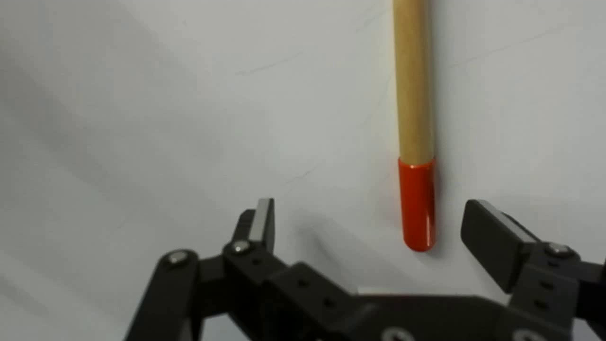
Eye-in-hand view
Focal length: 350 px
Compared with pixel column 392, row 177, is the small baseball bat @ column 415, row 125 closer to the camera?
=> yes
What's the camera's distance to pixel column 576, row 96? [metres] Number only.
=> 0.137
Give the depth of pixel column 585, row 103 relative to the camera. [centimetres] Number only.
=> 13.8
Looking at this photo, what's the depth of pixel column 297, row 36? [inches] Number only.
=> 5.5
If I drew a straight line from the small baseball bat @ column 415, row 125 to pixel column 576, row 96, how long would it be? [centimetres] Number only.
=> 6.4
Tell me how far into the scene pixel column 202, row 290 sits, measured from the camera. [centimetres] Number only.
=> 10.6
